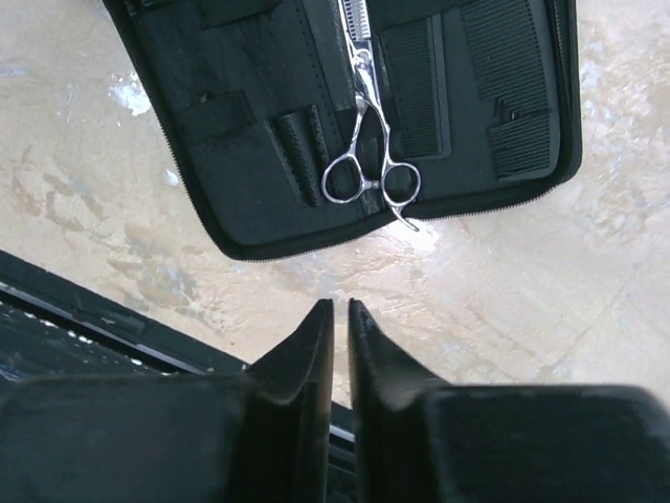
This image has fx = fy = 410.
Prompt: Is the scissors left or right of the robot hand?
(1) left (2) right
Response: 2

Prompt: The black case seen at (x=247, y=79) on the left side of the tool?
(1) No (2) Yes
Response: 2

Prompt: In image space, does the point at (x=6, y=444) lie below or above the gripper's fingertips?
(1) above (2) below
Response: 2

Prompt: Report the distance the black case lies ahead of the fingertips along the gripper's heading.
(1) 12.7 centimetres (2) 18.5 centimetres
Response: 1

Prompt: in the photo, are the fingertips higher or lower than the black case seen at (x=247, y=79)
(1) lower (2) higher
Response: 1

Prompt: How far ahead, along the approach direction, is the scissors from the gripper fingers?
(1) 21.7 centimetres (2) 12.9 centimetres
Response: 2

